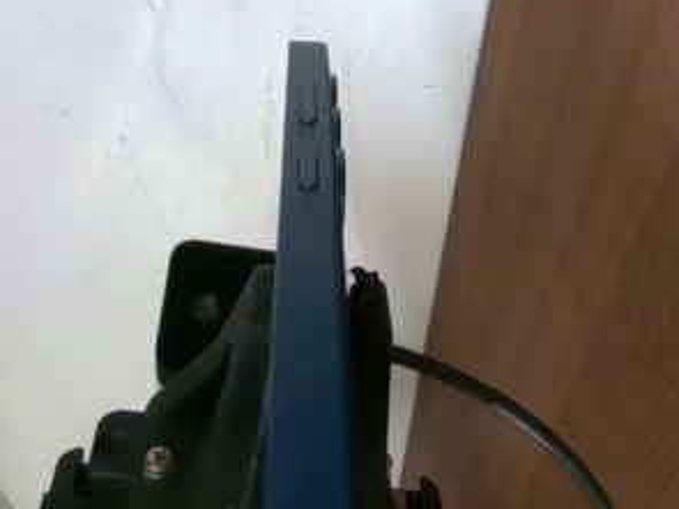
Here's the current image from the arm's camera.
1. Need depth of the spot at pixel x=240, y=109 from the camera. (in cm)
41.7 cm
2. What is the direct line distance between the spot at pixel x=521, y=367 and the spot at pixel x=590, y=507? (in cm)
11.0 cm
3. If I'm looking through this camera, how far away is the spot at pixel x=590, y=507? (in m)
0.532 m
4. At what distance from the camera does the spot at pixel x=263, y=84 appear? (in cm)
41.4 cm
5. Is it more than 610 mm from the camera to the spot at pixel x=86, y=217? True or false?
false
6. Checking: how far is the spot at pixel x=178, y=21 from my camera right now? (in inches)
14.3 in
